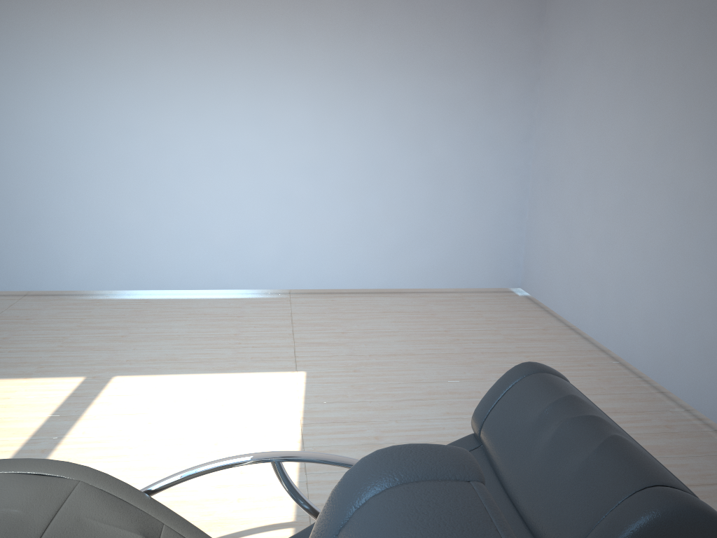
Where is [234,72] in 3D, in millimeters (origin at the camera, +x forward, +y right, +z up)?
(5418, -1084, 1714)

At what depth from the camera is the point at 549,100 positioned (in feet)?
18.3

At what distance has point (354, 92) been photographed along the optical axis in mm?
5590

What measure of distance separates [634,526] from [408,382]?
2.85 metres

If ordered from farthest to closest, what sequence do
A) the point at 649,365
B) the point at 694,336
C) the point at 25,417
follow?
the point at 649,365, the point at 694,336, the point at 25,417

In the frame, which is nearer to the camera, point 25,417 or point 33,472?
point 33,472

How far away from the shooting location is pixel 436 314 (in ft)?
17.8

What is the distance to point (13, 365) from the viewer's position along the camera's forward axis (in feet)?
13.4

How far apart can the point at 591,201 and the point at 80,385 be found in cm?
388

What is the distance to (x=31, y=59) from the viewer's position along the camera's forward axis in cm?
518

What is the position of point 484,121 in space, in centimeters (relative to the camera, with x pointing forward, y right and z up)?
(581, 118, 138)

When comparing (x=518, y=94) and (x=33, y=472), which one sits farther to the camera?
(x=518, y=94)

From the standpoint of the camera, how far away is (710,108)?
11.6ft

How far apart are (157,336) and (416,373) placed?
6.53ft

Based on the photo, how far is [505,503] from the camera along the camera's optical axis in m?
1.58

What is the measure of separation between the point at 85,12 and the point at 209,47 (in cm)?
103

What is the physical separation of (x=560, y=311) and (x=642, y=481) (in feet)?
14.1

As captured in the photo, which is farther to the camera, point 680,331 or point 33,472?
point 680,331

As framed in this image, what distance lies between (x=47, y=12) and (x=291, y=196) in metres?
2.50

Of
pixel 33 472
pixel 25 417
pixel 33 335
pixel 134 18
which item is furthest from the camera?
pixel 134 18

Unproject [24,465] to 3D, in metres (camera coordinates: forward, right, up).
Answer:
(1.66, -0.89, -0.52)

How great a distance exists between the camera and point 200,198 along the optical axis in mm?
5634

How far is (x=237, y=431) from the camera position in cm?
332
